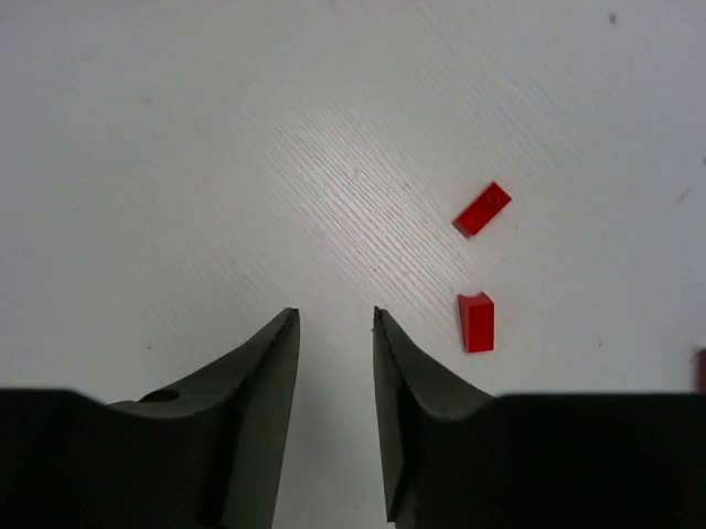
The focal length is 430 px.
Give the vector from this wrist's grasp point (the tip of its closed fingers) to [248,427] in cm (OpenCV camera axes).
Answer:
(-1.3, 1.2, -7.1)

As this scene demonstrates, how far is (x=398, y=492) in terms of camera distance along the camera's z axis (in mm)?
77

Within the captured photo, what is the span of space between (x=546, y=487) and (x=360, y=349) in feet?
0.781

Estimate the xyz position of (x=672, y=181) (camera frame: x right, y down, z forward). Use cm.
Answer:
(21.0, -5.9, 28.1)

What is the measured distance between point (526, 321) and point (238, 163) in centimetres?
20.6

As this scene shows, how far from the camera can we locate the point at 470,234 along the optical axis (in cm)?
27.2

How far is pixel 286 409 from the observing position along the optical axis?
125mm

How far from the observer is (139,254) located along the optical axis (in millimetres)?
263

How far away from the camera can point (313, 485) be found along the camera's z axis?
0.259 m

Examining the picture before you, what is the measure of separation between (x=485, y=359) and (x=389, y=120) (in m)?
0.163

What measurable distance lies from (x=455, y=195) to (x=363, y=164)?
6.1cm

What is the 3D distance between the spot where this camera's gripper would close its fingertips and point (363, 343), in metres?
0.120

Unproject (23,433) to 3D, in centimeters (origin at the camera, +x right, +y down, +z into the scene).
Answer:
(-2.4, 1.2, 3.2)

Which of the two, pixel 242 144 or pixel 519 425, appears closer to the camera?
pixel 519 425

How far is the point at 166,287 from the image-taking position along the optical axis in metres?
0.262

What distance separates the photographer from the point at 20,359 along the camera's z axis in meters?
0.256

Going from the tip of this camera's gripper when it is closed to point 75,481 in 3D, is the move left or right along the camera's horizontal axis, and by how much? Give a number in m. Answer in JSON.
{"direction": "left", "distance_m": 0.017}

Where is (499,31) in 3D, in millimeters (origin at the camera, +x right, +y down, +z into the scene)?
(96, -158, 282)

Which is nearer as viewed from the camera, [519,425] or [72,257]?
[519,425]

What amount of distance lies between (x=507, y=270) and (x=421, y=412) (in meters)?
0.227

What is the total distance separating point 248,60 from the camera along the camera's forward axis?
10.75 inches

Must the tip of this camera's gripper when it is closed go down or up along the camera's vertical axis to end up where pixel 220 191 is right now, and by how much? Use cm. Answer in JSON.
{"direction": "up", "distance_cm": 6.6}

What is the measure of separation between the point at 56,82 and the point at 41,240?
100 millimetres

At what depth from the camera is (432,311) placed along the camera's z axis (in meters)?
0.269

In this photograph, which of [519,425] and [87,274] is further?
[87,274]
